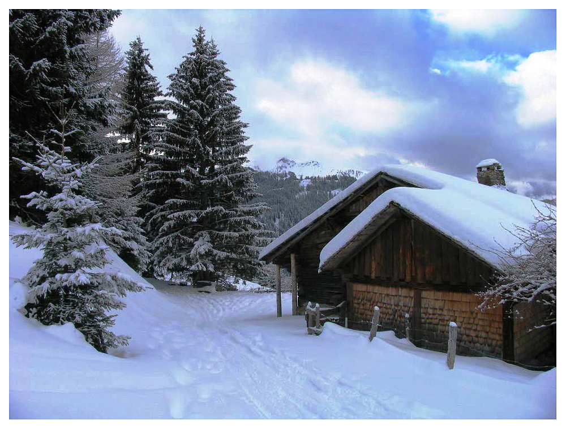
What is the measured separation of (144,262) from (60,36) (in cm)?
1063

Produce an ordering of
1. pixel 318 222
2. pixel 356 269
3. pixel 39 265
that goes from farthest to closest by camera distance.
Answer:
pixel 318 222
pixel 356 269
pixel 39 265

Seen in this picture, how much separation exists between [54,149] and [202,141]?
10.3m

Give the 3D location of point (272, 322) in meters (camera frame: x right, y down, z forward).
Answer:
(-0.36, 3.77, 10.92)

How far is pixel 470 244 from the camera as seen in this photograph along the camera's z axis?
592 centimetres

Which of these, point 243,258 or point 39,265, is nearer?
point 39,265

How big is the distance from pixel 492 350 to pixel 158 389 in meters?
6.60

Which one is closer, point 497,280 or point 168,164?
point 497,280

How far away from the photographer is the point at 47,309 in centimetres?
548

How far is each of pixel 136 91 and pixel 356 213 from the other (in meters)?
18.3

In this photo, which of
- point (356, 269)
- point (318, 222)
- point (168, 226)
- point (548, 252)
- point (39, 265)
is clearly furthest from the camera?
point (168, 226)

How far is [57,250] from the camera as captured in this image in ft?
18.6

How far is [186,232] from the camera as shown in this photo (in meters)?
19.3

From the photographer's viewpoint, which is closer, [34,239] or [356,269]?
[34,239]

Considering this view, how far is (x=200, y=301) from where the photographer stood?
16.7 m

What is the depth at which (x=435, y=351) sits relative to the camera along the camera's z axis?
23.5 feet

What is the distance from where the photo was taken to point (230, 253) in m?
19.0

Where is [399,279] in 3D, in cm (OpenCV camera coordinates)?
(303, 168, 814)

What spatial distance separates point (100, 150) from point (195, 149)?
731 centimetres

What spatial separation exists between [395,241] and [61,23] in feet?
37.2

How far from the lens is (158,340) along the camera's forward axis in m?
8.18

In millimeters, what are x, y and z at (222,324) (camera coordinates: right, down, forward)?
(-2190, 3942, 11305)

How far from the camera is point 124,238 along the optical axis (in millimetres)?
14445
